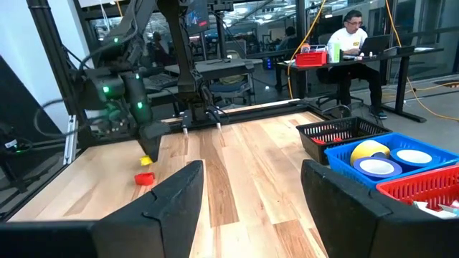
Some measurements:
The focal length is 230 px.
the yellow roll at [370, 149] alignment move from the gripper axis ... 21.4 cm to the right and 10.7 cm down
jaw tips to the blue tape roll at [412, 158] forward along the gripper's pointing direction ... 21.6 cm
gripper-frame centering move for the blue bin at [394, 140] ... 28.1 cm to the right and 10.7 cm down
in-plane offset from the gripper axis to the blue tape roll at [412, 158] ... 26.0 cm to the right and 10.7 cm down
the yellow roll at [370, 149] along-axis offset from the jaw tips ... 24.8 cm
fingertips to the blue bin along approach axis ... 28.9 cm
